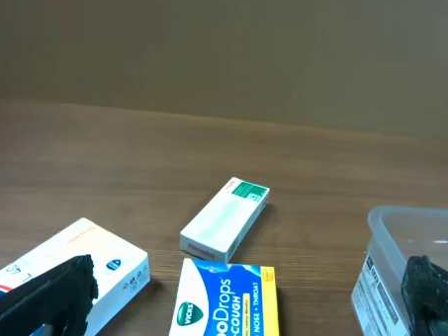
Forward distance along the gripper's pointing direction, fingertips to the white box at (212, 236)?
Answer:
6.7 inches
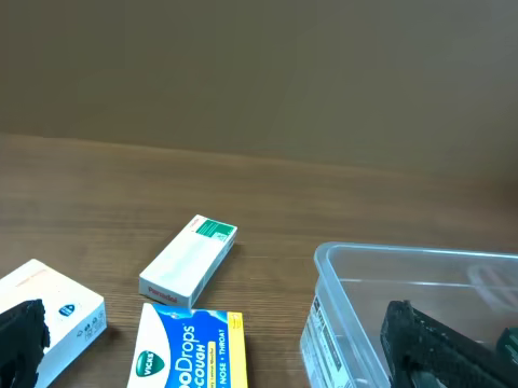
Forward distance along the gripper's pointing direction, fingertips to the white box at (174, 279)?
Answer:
6.7 inches
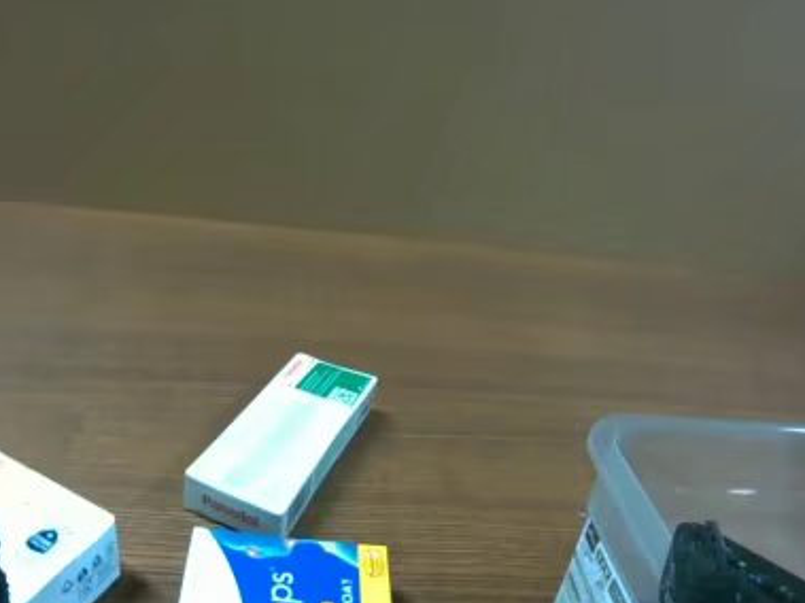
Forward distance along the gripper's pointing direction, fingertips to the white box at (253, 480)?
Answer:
6.7 inches
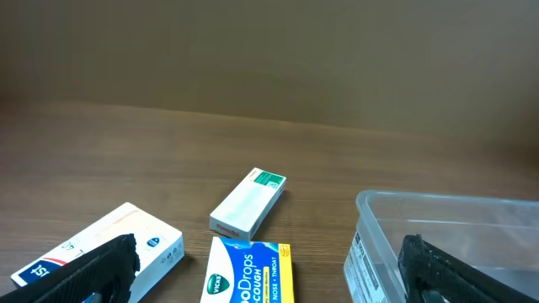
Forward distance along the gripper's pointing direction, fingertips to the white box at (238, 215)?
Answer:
6.9 inches
